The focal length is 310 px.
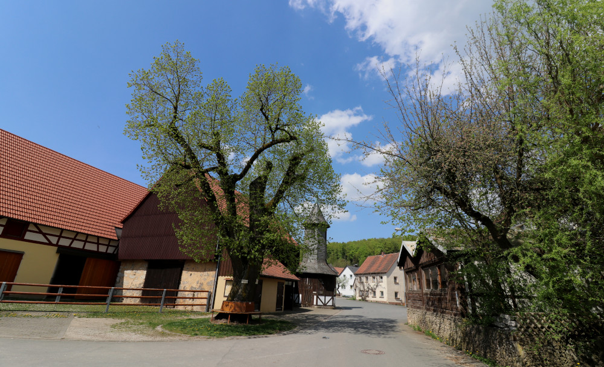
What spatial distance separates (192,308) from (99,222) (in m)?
9.33

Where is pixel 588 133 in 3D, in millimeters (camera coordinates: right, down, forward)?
(5019, -867, 5387)

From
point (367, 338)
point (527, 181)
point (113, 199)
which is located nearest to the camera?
point (527, 181)

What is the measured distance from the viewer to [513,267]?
9000mm

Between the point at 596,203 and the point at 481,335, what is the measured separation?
261 inches

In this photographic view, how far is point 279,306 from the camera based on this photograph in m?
24.3

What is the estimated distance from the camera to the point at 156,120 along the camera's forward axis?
14.0m

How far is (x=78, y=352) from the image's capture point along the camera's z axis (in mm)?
7215

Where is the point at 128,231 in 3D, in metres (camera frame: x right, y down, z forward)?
(-12.43, 3.47, 22.09)

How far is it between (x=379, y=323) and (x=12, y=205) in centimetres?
2228

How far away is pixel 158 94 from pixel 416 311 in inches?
727

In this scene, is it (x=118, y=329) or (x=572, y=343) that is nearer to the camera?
(x=572, y=343)

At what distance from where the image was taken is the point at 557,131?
18.8ft

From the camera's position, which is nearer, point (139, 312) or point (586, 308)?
point (586, 308)

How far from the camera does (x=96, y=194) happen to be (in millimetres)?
23125

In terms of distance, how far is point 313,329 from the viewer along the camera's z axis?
1509cm

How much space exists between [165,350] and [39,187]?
677 inches

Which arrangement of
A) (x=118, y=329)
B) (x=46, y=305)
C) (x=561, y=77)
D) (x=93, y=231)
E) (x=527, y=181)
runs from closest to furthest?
(x=561, y=77), (x=527, y=181), (x=118, y=329), (x=46, y=305), (x=93, y=231)

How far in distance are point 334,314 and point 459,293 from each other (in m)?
15.2

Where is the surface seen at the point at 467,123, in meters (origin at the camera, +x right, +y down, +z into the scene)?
(4.38, -1.58, 8.15)

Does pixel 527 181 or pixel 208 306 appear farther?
pixel 208 306

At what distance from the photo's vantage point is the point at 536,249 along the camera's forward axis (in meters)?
6.77

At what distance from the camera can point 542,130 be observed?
674 cm
